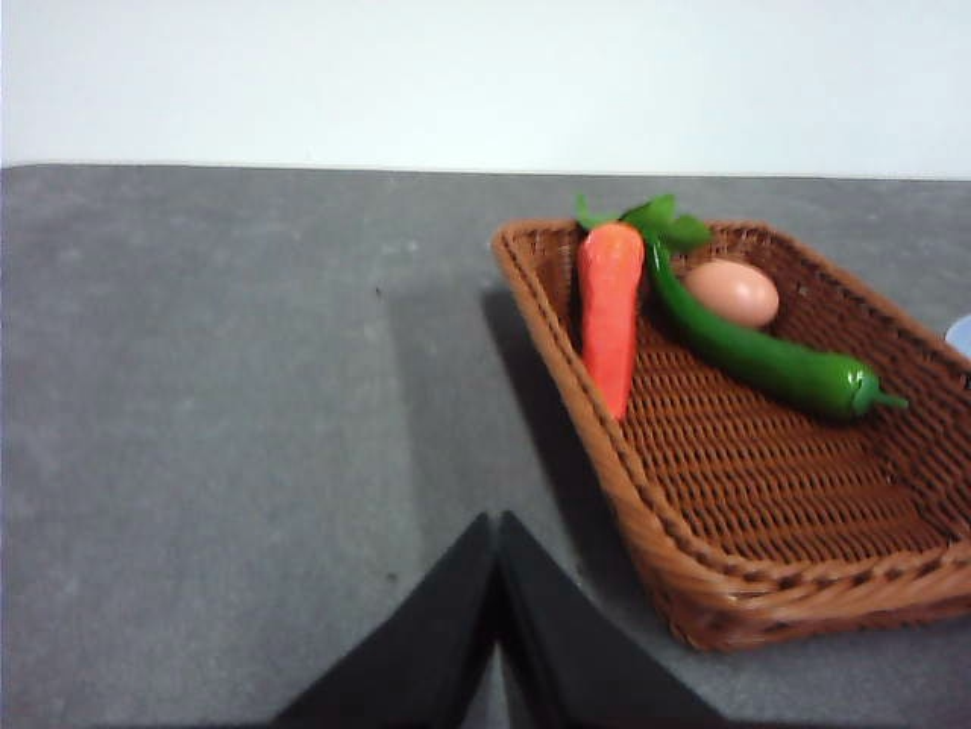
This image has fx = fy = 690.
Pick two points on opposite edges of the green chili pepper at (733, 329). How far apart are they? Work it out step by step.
True span ≈ 13.8 cm
Edges: (653, 279), (865, 411)
Span in pixels = √((865 - 653)² + (411 - 279)²) = 250 px
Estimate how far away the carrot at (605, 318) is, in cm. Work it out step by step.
True span ≈ 2.7 cm
Edges: (583, 317), (634, 321)
Span in pixels = √((634 - 583)² + (321 - 317)²) = 51 px
Distance = focal length × true span / span in pixels = 690 × 2.7 / 51 = 36.5 cm
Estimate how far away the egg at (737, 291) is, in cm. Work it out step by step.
True span ≈ 5.5 cm
Edges: (692, 269), (776, 311)
Span in pixels = √((776 - 692)² + (311 - 269)²) = 94 px
Distance = focal length × true span / span in pixels = 690 × 5.5 / 94 = 40.4 cm
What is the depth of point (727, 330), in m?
0.386
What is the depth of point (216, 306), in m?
0.438
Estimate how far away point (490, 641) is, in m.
0.112
